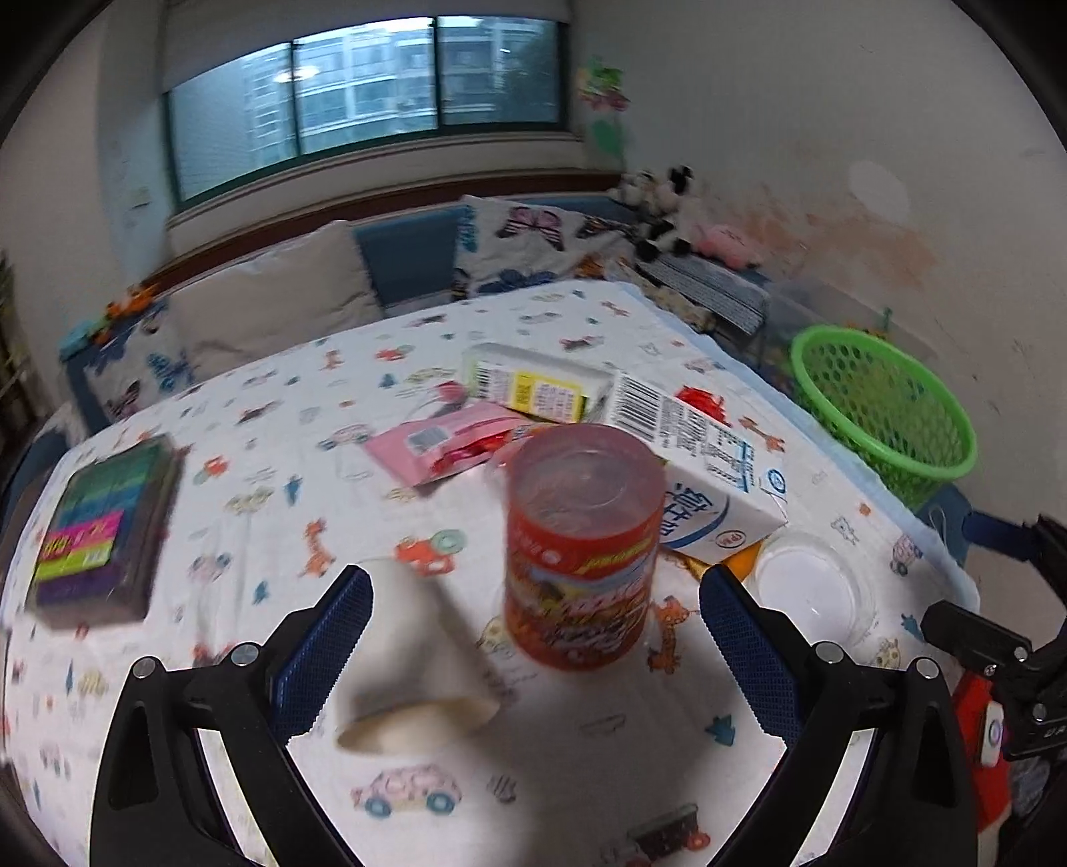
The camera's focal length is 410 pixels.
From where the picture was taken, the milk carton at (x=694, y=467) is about 16.6 centimetres away.
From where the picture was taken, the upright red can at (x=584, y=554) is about 12.6 centimetres away.
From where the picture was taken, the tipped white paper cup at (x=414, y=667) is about 13.8 centimetres away.
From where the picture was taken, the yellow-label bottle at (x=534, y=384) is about 31.7 centimetres away.
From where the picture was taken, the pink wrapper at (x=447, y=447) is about 28.6 centimetres away.
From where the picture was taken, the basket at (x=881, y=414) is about 43.1 centimetres away.
